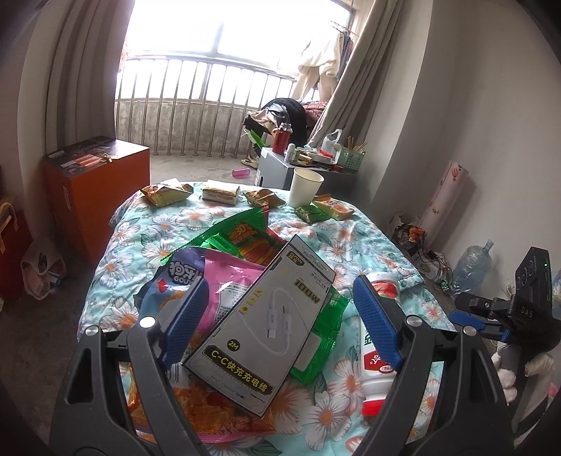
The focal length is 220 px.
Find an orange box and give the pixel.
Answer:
[95, 189]

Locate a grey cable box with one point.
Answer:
(259,326)

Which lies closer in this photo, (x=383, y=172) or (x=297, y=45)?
(x=383, y=172)

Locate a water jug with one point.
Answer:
(473,263)

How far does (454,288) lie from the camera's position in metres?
1.120

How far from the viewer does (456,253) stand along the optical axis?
51.70 inches

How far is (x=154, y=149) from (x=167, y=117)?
36.9 centimetres

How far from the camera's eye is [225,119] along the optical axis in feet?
6.734

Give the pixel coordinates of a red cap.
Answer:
[372,407]

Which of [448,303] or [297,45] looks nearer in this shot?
[448,303]

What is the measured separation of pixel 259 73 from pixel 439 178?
6.579ft

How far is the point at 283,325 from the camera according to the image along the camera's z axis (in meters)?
0.193

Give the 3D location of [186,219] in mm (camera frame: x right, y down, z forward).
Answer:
(-168, -7, 354)

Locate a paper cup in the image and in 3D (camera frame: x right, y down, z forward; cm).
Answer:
(306, 187), at (5.4, -8.0, 47.5)

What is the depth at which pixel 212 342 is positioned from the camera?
0.497 feet

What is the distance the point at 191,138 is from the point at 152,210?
201.0 cm

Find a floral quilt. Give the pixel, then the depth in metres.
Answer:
(147,246), 0.283 metres

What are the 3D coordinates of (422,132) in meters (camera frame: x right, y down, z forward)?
(1.035, -0.665, 1.239)

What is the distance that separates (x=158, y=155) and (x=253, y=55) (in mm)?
1506

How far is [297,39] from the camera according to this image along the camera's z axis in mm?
1723

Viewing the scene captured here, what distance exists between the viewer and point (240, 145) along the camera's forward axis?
7.532ft

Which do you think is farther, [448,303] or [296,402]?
[448,303]

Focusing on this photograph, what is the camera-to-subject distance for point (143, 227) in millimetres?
308
